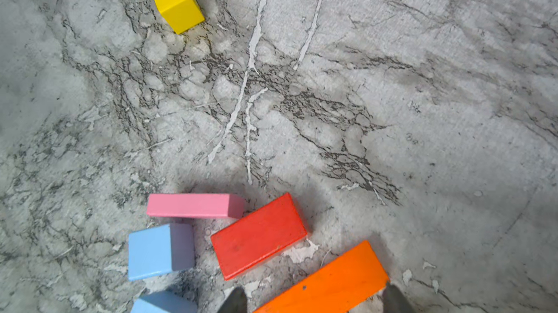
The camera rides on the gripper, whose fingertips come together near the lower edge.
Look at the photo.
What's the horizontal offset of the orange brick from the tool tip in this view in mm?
right by 2 mm
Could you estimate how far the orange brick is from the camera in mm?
around 186 mm
